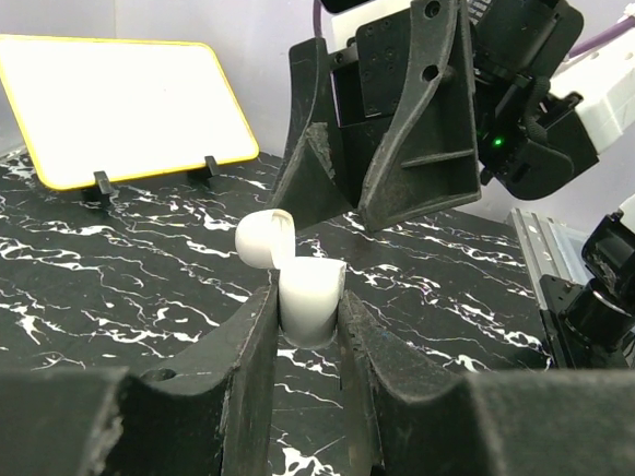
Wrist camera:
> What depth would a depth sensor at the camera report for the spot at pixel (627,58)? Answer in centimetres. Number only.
29.8
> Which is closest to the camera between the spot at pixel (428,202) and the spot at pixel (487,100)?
spot at pixel (428,202)
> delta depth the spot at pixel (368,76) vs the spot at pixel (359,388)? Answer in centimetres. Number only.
16.3
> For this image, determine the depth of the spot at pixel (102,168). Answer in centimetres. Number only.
50.9
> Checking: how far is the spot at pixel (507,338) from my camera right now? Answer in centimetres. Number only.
47.3
